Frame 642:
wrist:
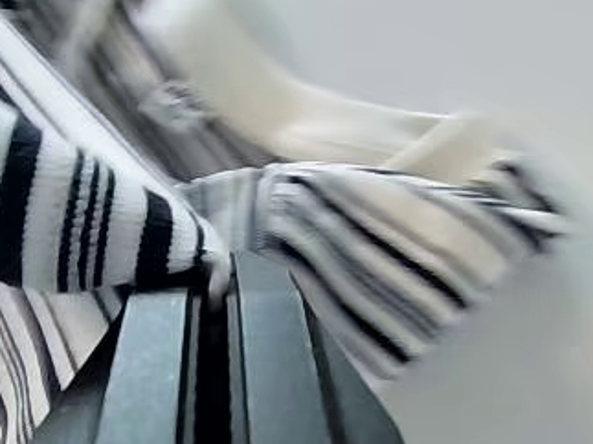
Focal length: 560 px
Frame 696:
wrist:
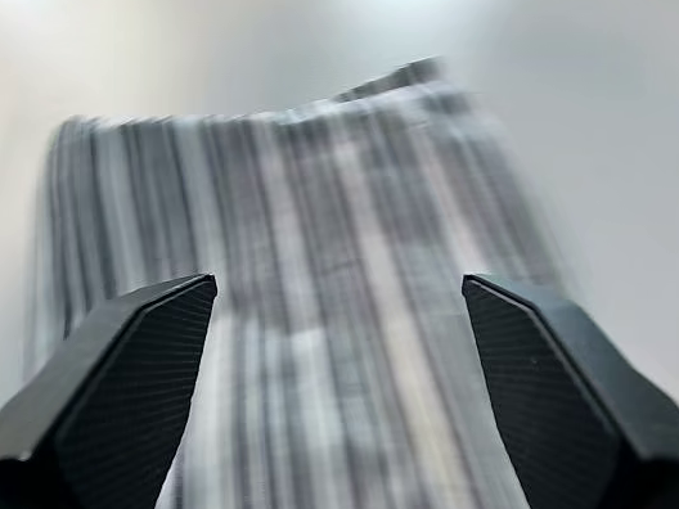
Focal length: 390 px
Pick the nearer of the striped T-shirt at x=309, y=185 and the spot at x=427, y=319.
The spot at x=427, y=319.
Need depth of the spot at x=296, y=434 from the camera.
14.0 centimeters.
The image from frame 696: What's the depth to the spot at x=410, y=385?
14.4 centimeters.
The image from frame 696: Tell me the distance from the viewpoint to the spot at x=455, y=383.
14.3 centimeters.
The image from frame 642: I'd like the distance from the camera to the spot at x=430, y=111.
15.9 centimeters.
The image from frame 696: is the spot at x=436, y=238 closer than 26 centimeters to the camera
Yes.
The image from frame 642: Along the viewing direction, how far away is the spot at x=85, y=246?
7.3 centimeters.
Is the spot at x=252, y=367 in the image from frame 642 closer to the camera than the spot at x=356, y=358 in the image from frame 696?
Yes.
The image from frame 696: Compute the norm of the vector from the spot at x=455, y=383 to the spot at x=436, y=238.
6.4 centimeters.
